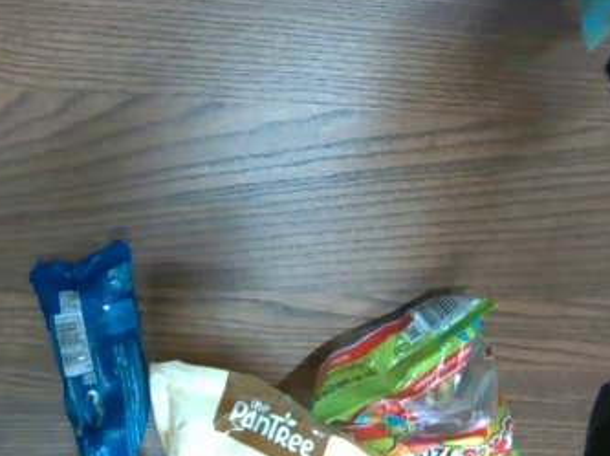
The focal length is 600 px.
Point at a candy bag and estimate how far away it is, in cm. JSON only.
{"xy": [407, 385], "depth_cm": 36.6}
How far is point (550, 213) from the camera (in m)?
0.41
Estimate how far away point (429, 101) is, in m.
0.39
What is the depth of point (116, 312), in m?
0.35
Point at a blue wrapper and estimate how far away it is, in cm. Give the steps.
Location: (83, 288)
Opposite edges: (65, 396), (147, 385)
Size in pixels = √((147 − 65)² + (396 − 385)²) = 83 px
True size ≈ 4.7 cm
Depth = focal length × true size ÷ size in pixels = 600 × 4.7 ÷ 83 = 34.0 cm
